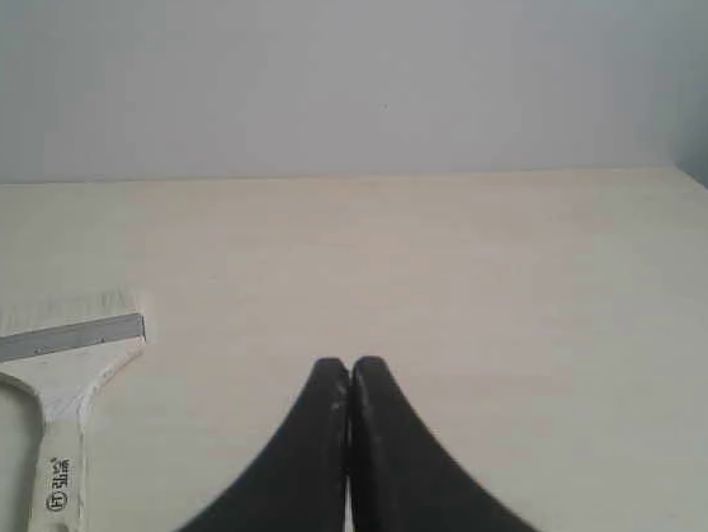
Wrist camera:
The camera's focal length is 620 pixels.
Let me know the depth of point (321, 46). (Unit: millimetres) 601
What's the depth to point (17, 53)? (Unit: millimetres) 586
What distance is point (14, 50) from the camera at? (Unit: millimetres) 583
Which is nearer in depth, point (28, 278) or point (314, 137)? point (28, 278)
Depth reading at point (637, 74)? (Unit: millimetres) 646
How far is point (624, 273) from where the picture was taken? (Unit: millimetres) 534
